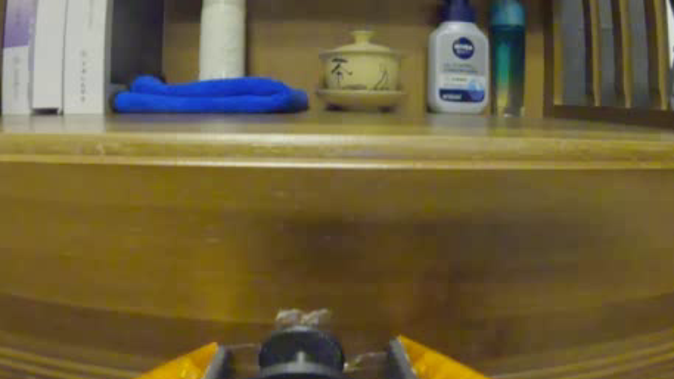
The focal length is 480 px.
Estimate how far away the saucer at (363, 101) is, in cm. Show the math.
Physical span ~ 7.3 cm
Edge pixels: (320, 99), (401, 99)
Apparent span = 401 - 320 = 81 px
Distance = focal length * physical span / apparent span = 480 * 7.3 / 81 = 43.3 cm
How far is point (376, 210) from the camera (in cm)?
13.7
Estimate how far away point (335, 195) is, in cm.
13.7
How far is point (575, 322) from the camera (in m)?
0.140
